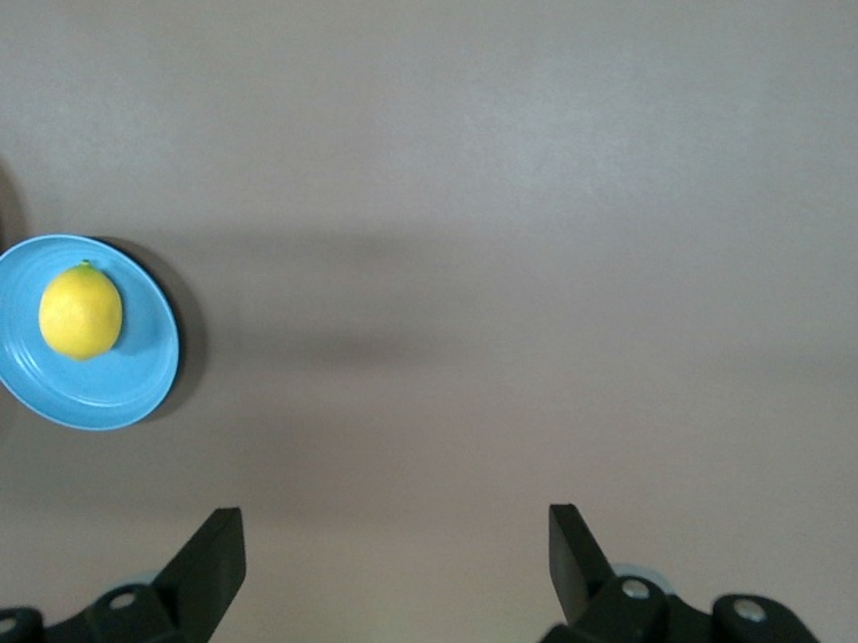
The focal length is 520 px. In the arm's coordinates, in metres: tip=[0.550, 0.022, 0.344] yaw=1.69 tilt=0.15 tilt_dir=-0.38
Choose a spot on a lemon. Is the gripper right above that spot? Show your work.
Lemon: pixel (81, 312)
Going straight down, the gripper lands at: (442, 298)
Gap right in the picture: about -0.321 m
Gap up in the picture: about -0.002 m
Picture right, in the arm's axes = (cos(yaw), sin(yaw)) = (cos(1.69), sin(1.69)) = (-0.119, 0.993)
Picture up, in the arm's axes = (-sin(yaw), cos(yaw)) = (-0.993, -0.119)
Move = gap right * picture right + gap up * picture up = -0.321 * (-0.119, 0.993) + (-0.002) * (-0.993, -0.119) = (0.040, -0.319) m
Goal = tip + move = (0.550, 0.022) + (0.040, -0.319) = (0.590, -0.297) m
Distance to move = sqrt(0.040^2 + (-0.319)^2) = 0.321 m
Lined up (within 0.02 m)? 0.321 >= 0.02, so no
